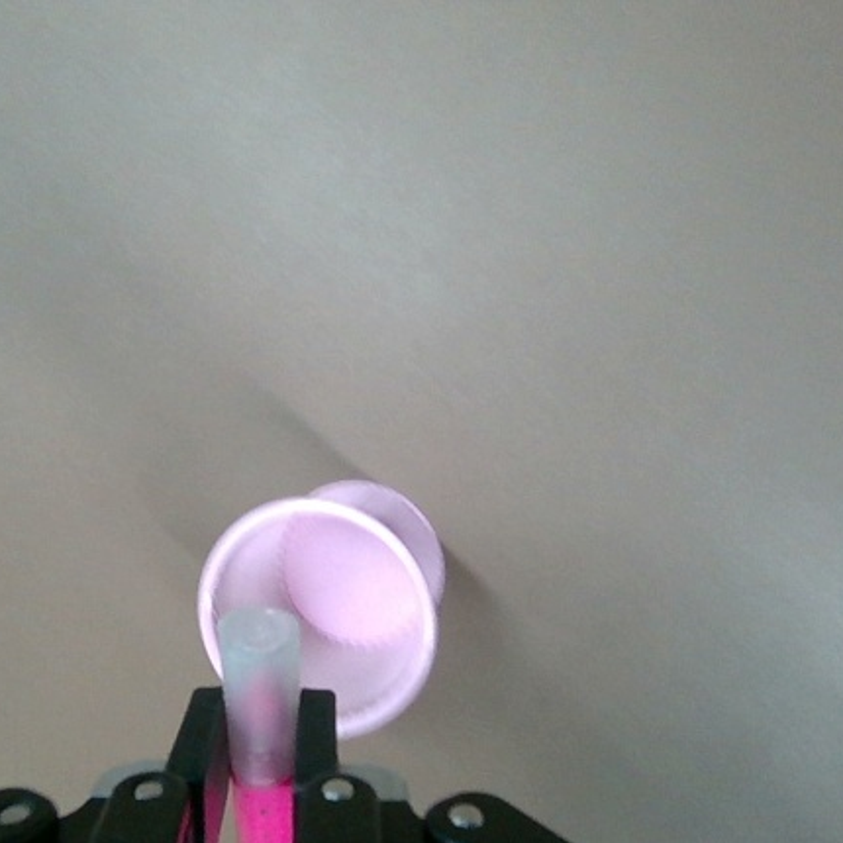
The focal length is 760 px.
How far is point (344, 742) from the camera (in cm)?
37.6
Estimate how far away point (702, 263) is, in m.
0.313
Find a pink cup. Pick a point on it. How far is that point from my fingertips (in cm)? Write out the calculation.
Where the fingertips would meet: at (261, 766), depth ≈ 16.4 cm
Pink cup: at (346, 557), depth ≈ 35.5 cm
Forward = object depth - fingertip depth = 35.5 - 16.4 = 19.1 cm
Right of the fingertips ≈ 2.7 cm
Down from the fingertips ≈ -2.5 cm
Distance = √(forward² + right² + down²) = √(19.1² + 2.7² + (-2.5)²) = 19.5 cm
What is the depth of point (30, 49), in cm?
38.1
